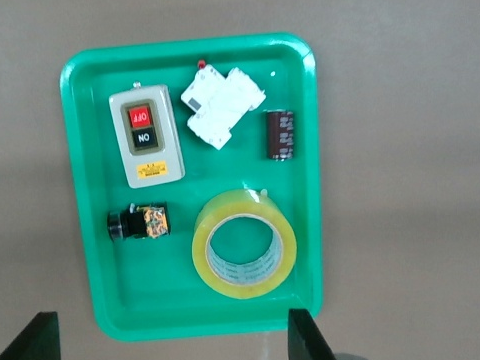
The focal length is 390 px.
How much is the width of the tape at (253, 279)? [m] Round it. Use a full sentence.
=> Edge to edge, the tape at (253, 279) spans 0.11 m.
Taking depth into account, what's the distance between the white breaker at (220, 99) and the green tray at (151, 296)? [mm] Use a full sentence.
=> From the white breaker at (220, 99) to the green tray at (151, 296) it is 253 mm.
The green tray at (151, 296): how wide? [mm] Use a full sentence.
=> The green tray at (151, 296) is approximately 262 mm in width.
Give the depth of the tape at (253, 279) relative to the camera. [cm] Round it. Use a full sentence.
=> From the viewpoint of this photo, the tape at (253, 279) is 42 cm away.
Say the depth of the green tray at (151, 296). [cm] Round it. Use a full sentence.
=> The range from the camera to the green tray at (151, 296) is 47 cm.
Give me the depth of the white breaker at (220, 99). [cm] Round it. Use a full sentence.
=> Measured from the camera, the white breaker at (220, 99) is 39 cm away.
